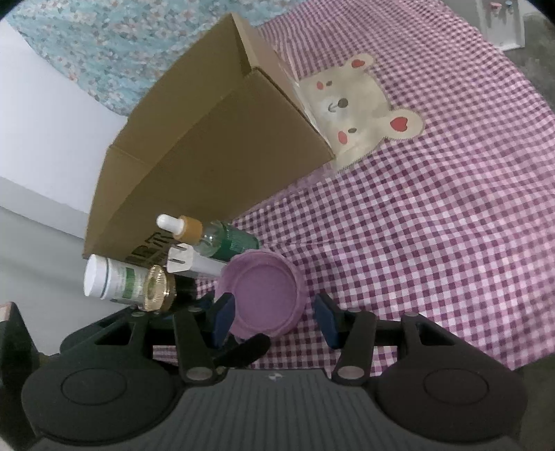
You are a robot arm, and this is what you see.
range to the point at <171, 66> (centimeters): 28
the point at <346, 150> distance to camera (centimeters): 20
the point at <395, 317> distance from viewpoint (centimeters): 14
the point at <346, 202> z distance from camera (centimeters): 19
distant one of the point at <276, 249>, the point at <414, 238>: point at <276, 249>
